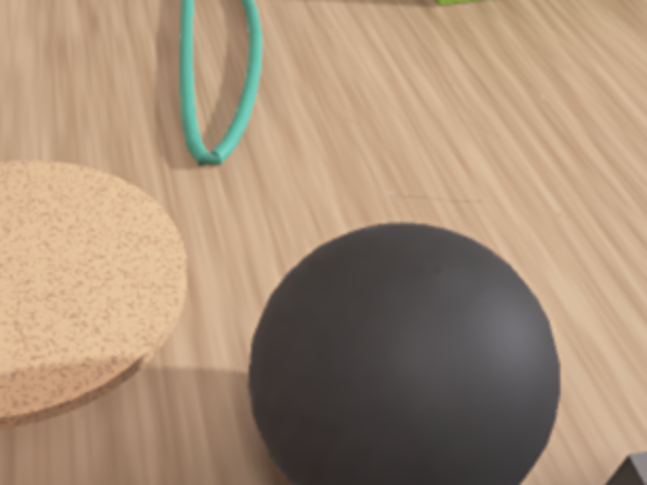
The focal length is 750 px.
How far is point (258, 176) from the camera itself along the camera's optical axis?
22.4 cm

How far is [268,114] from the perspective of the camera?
0.247m

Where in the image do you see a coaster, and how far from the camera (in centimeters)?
(1, 296), 17.5 centimeters

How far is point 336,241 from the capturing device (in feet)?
0.439

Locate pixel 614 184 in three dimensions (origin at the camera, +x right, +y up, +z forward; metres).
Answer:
(0.090, 0.018, 0.239)

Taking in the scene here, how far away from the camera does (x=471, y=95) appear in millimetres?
268

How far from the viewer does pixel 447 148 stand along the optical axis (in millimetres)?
244

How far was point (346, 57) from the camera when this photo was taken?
0.278 meters

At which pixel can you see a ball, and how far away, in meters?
[403, 378], 0.112 meters

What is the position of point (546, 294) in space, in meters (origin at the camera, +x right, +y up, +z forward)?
(0.059, -0.014, 0.201)

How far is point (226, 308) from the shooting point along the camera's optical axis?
0.185 meters

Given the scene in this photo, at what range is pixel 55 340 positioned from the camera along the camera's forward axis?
167 mm
